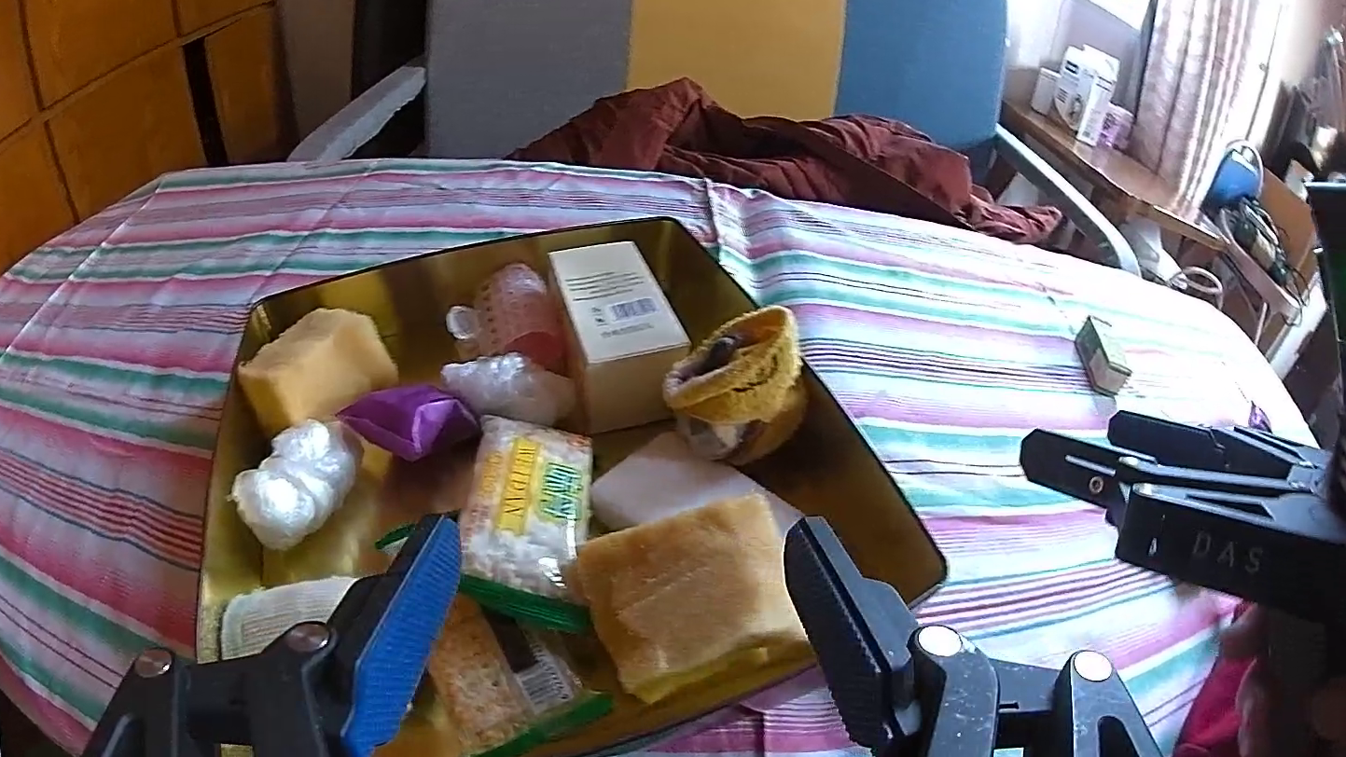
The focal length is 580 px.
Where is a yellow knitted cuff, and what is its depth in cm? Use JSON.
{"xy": [740, 373], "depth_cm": 23.7}
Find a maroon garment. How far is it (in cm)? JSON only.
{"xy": [774, 155], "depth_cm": 62.6}
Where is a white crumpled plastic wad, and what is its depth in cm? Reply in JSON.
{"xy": [292, 482], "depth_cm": 22.0}
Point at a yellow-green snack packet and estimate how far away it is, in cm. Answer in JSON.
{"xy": [532, 508], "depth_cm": 21.6}
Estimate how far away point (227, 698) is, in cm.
6.1
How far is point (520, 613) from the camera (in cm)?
18.5
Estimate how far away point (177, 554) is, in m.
0.221
